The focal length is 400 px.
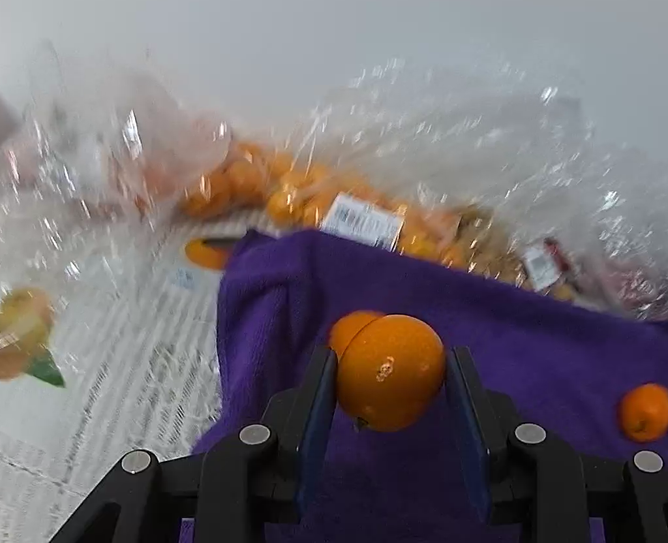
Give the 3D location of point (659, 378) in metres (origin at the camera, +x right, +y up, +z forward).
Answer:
(0.271, -0.096, 0.248)

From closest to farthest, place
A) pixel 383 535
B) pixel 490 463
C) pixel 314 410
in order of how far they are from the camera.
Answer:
pixel 490 463 → pixel 314 410 → pixel 383 535

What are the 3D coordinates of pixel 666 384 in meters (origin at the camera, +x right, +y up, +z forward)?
(0.272, -0.100, 0.240)

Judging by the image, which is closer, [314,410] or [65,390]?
[314,410]

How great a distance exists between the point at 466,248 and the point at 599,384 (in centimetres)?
15.6

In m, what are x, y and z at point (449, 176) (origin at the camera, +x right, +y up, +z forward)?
(0.099, 0.083, 0.333)

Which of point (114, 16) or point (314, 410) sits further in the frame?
point (114, 16)

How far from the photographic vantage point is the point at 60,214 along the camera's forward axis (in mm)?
209

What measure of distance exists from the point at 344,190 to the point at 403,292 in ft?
0.34

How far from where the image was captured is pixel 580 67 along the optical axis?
32.2cm

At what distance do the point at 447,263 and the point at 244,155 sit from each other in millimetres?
189

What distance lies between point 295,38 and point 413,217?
19.8cm

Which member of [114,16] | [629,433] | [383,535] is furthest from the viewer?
[114,16]

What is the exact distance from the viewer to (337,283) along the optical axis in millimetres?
255

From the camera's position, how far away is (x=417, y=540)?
0.15 metres

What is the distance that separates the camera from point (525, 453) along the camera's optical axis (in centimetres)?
6.8

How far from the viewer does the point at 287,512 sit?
0.07 m

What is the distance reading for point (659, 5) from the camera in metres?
0.26

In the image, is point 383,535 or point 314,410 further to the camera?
point 383,535

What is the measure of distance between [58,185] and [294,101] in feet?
0.74

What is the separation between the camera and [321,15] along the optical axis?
0.31 meters

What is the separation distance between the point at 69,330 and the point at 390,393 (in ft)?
0.61

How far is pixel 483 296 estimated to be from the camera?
0.874 ft
